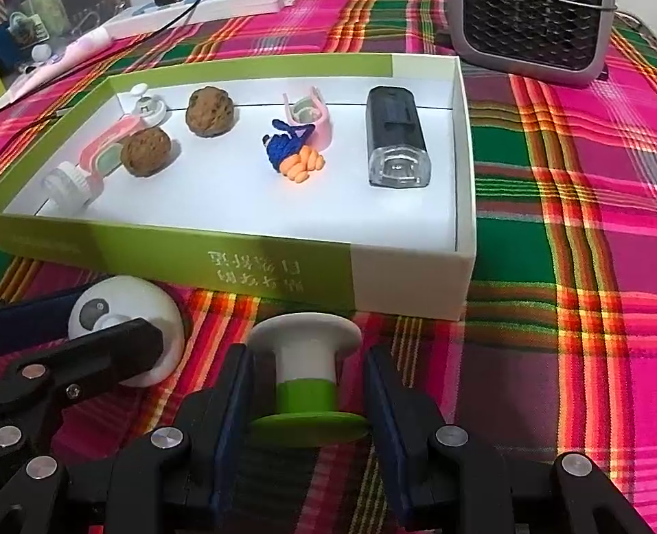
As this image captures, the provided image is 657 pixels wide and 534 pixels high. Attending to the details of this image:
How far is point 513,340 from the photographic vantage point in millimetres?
138

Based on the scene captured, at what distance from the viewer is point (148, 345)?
129mm

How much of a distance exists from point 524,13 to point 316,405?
0.853 ft

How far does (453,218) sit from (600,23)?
181 mm

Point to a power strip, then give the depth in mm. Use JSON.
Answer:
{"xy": [211, 0], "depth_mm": 400}

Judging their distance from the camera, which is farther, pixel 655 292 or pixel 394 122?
pixel 394 122

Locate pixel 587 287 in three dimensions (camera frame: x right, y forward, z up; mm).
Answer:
(104, 147, -9)

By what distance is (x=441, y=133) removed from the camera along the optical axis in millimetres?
214

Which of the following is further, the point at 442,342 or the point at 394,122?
the point at 394,122

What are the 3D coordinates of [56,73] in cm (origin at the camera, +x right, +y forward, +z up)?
(-32.0, 38.6, 22.8)

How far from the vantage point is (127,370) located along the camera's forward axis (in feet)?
0.404

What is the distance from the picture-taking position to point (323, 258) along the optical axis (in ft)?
0.429

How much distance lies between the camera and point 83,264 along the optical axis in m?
0.174

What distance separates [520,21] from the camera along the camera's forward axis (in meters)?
0.219

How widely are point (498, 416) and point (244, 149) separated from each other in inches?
7.19

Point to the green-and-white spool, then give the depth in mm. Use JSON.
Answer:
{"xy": [307, 374], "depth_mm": 109}

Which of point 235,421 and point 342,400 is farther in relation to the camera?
point 342,400

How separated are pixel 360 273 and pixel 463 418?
57mm

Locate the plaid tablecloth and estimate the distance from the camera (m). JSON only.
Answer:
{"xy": [650, 305], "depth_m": 0.136}

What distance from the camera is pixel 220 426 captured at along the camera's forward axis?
0.270 feet
